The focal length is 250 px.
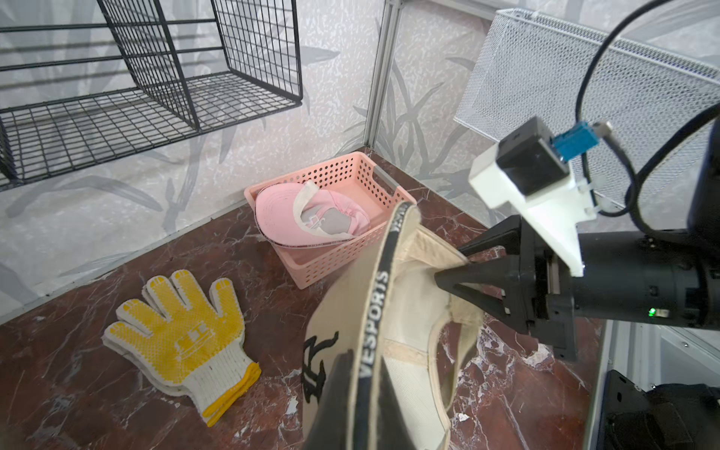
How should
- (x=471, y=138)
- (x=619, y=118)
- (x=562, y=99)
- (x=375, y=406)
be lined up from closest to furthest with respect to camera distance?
1. (x=375, y=406)
2. (x=619, y=118)
3. (x=562, y=99)
4. (x=471, y=138)

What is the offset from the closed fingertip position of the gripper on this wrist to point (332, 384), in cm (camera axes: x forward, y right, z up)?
(-2.5, -0.8, 0.8)

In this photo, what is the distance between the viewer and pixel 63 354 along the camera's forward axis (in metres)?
0.349

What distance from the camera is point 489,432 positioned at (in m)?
0.364

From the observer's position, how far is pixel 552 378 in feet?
1.396

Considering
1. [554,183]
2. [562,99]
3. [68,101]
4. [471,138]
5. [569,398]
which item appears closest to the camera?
[554,183]

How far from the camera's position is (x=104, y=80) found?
0.335 metres

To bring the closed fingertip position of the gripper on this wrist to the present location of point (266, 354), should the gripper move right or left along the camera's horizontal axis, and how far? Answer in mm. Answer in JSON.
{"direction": "left", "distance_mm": 140}

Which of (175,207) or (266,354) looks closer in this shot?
(266,354)

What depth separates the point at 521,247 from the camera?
19.4 cm

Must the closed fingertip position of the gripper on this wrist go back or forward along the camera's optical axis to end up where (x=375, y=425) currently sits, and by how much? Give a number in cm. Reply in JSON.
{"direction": "back", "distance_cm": 3.4}

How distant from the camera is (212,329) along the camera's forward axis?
15.02 inches

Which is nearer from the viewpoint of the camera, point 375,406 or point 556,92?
point 375,406

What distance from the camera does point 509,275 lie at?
18.2 centimetres

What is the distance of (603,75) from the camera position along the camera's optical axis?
435 millimetres

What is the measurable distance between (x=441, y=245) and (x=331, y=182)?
44.9 centimetres

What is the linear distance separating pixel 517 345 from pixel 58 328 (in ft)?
2.404

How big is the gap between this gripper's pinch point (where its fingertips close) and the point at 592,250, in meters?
0.181

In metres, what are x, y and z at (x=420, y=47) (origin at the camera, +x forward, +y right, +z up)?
(0.636, 0.157, 0.417)

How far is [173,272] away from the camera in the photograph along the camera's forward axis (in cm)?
44.8

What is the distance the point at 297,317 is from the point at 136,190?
0.345 metres

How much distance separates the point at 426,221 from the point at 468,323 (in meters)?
0.386

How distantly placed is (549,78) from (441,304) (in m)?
0.508

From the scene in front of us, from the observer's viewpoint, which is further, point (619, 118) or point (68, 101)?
point (619, 118)

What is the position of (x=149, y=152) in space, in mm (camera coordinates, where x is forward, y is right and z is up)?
(421, -348, 111)

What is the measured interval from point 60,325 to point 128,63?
36.6cm

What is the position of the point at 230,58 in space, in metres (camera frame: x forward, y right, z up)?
(0.378, -0.191, 0.231)
